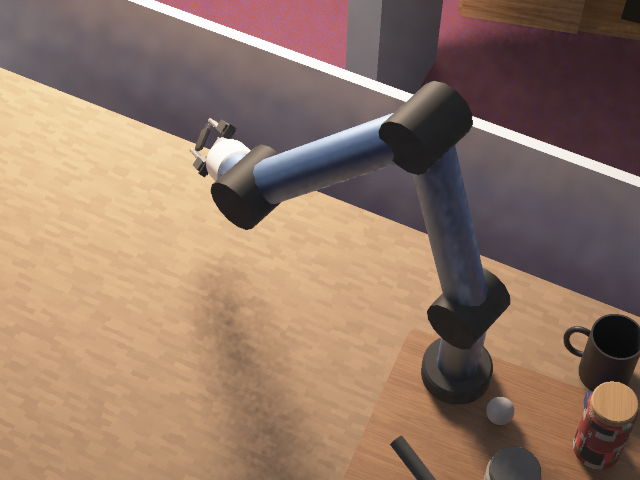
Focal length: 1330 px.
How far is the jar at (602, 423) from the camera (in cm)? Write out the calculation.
Actual size ≈ 7.2 cm
Endpoints: (582, 415), (629, 435)
Apparent size = sqrt((629 - 582)^2 + (435 - 415)^2) = 51 px
Depth = focal length * actual size / apparent size = 1330 * 7.2 / 51 = 187.8 cm
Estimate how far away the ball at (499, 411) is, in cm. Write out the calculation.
Actual size ≈ 4.2 cm
Endpoints: (486, 411), (514, 411)
Apparent size = 514 - 486 = 28 px
Depth = focal length * actual size / apparent size = 1330 * 4.2 / 28 = 199.5 cm
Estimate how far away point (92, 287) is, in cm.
217.4
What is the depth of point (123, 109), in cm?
264.7
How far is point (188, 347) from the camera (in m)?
2.110
